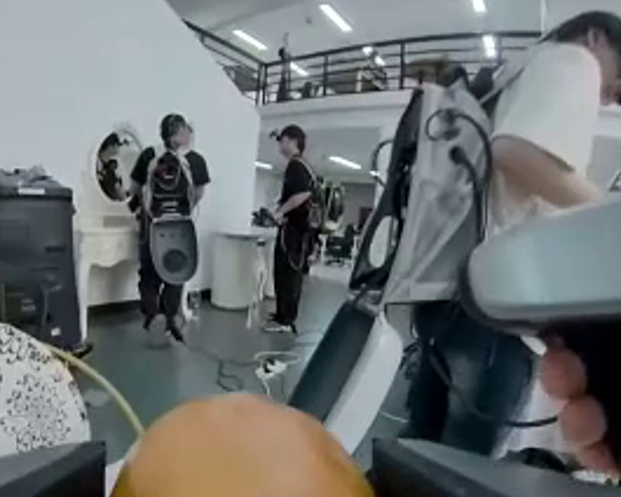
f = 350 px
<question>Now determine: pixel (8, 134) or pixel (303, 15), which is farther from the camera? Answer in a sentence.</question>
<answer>Pixel (303, 15) is further.</answer>
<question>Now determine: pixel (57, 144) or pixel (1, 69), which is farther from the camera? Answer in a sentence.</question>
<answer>Pixel (57, 144) is further.</answer>
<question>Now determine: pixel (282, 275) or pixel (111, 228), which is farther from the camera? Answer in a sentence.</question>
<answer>Pixel (282, 275) is further.</answer>
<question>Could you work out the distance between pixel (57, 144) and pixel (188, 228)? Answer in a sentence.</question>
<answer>I get 1.13 m.</answer>
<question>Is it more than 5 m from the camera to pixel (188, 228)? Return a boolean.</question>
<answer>false</answer>
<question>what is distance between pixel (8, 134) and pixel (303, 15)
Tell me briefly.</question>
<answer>Somewhere around 7.02 m.</answer>
